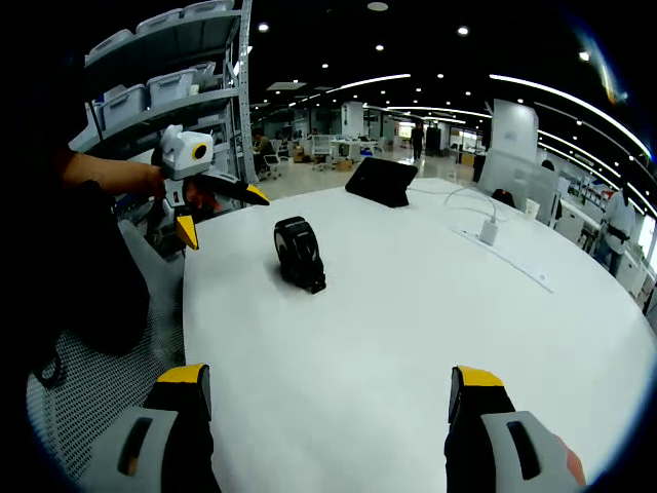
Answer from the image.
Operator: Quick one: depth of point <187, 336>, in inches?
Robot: The camera is 8.9 in from point <187, 336>.
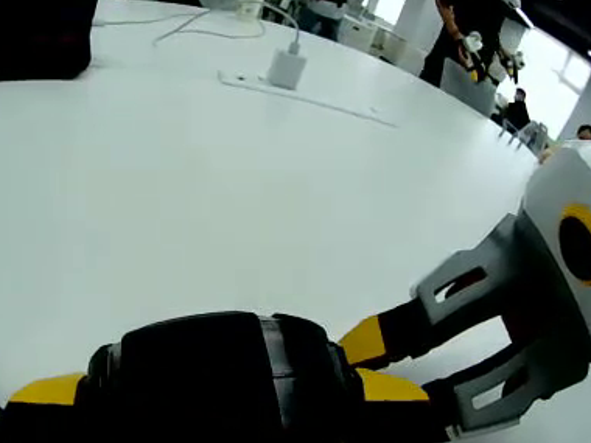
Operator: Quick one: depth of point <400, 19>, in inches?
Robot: The camera is 205.3 in from point <400, 19>.
